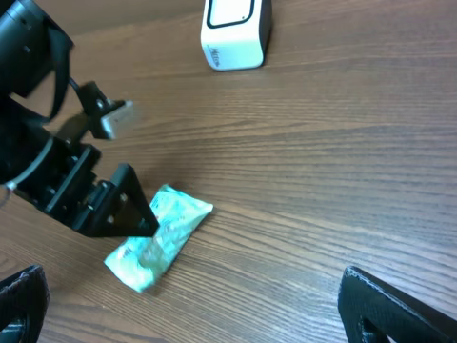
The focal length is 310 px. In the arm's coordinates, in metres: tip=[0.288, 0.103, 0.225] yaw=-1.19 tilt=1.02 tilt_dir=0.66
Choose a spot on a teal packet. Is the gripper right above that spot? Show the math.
Teal packet: at (140, 260)
Where the gripper would land: (296, 329)
Gap right in the picture ≈ -0.152 m
Gap up in the picture ≈ 0.069 m
Picture right, in the arm's axes = (cos(yaw), sin(yaw)) = (cos(-1.19), sin(-1.19)) = (0.372, -0.928)
Picture up, in the arm's axes = (-sin(yaw), cos(yaw)) = (0.928, 0.372)
Move = gap right × picture right + gap up × picture up = -0.152 × (0.372, -0.928) + 0.069 × (0.928, 0.372) = (0.007, 0.167) m
New position = tip + move = (0.288, 0.103) + (0.007, 0.167) = (0.295, 0.270) m
Distance to move = √(0.007² + 0.167²) = 0.167 m
Lined up (within 0.02 m)? 0.167 ≥ 0.02, so no
